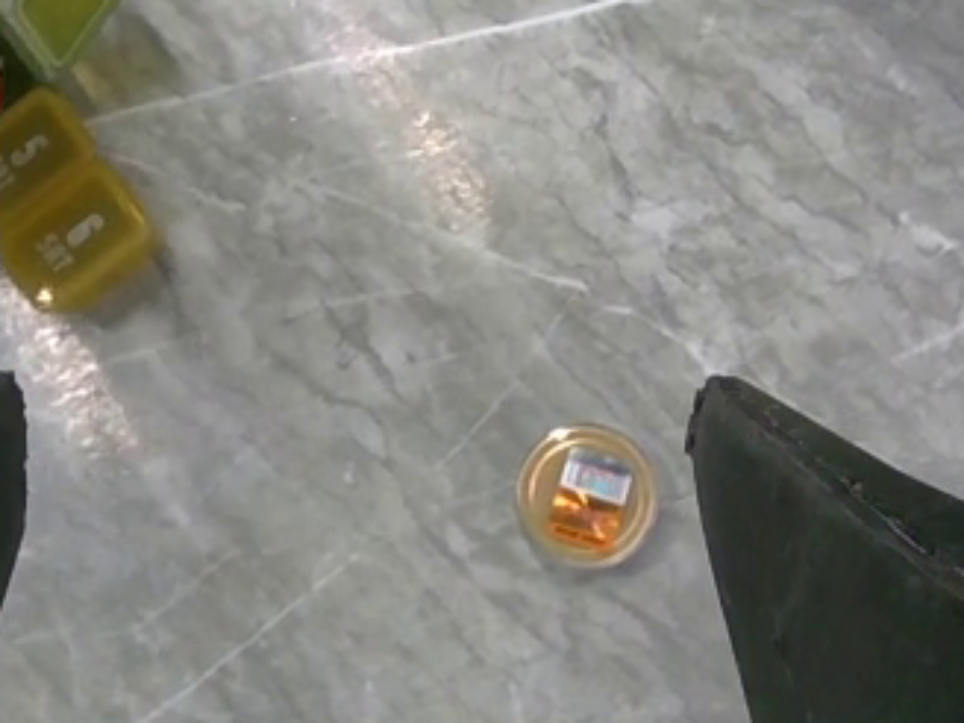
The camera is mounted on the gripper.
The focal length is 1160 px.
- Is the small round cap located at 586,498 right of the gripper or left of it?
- From what I can see, right.
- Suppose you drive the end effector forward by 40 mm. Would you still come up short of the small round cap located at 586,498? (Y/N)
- Y
